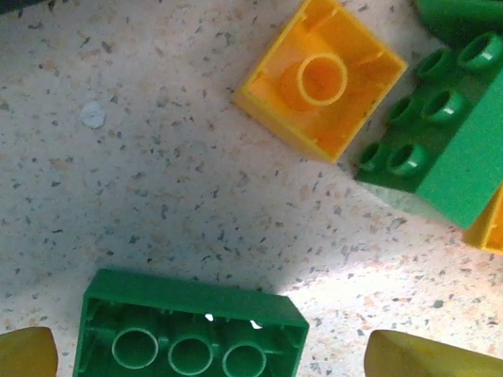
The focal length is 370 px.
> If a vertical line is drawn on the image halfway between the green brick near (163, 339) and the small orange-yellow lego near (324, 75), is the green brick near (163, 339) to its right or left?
left
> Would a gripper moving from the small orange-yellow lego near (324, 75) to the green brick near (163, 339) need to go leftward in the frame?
yes
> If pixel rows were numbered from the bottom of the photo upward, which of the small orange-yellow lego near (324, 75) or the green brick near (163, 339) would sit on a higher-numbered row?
the small orange-yellow lego
